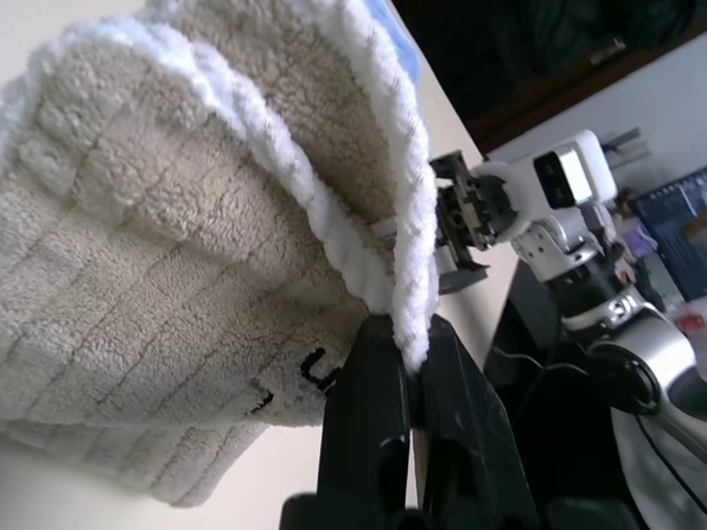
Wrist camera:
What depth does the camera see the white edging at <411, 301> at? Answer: 0.094 m.
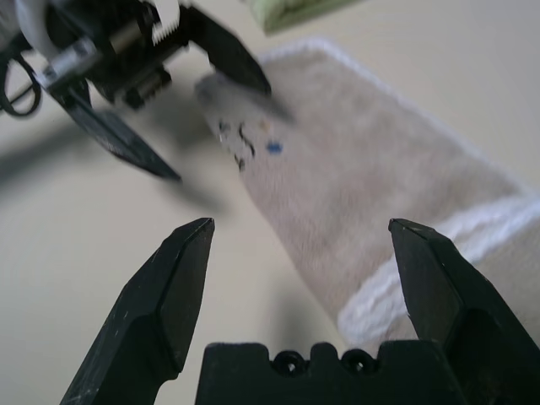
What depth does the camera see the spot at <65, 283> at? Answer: 0.203 m.
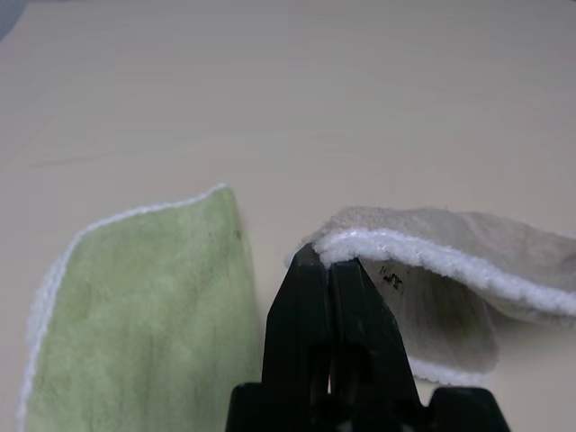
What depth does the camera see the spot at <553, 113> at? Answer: 0.446 m.
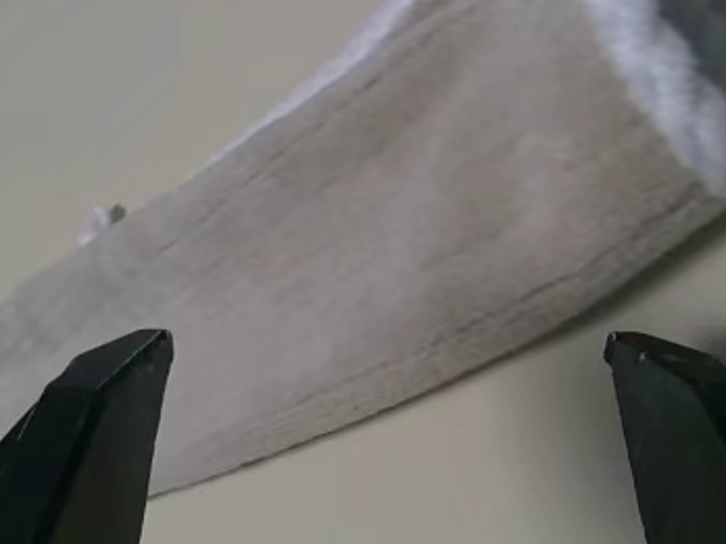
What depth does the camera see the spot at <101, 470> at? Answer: 0.094 m.
